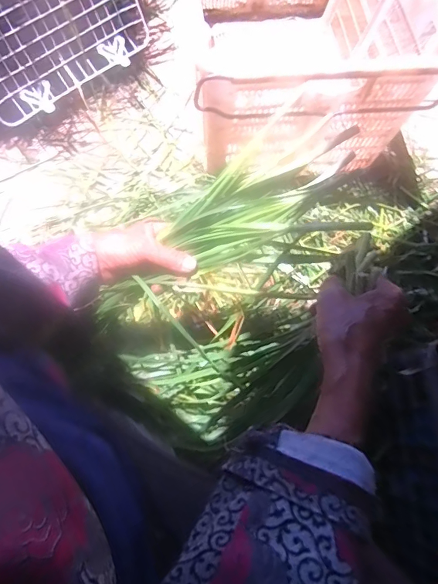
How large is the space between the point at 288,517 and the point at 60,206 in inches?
33.98

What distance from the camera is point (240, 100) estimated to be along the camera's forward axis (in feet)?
2.446

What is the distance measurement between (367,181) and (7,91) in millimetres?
876

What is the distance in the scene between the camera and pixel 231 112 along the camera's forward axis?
764 millimetres

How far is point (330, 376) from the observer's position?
0.353m

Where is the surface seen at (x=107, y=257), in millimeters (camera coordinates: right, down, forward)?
(-123, -39, 439)

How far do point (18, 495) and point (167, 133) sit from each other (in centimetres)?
100.0

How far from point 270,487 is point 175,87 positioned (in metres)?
1.095

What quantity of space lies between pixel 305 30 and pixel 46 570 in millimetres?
1451

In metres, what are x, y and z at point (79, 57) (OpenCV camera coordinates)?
(-0.337, -0.568, 0.927)

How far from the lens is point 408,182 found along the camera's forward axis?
1.060 meters

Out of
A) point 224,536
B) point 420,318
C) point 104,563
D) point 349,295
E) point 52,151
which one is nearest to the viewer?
point 104,563

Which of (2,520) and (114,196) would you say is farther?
(114,196)

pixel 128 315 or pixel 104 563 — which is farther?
pixel 128 315

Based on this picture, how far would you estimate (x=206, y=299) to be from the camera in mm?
710

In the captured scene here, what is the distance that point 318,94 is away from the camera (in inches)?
29.97

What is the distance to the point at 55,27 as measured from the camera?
2.837ft

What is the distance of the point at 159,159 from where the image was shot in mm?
1032

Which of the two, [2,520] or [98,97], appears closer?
[2,520]

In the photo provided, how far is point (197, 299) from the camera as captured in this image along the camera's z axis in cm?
70.1

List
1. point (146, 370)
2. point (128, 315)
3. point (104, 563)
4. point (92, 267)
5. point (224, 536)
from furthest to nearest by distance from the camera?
point (128, 315), point (146, 370), point (92, 267), point (224, 536), point (104, 563)

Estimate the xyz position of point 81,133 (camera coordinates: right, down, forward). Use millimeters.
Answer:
(-368, -424, 1045)

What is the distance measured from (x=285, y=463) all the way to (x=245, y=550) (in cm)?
6.2
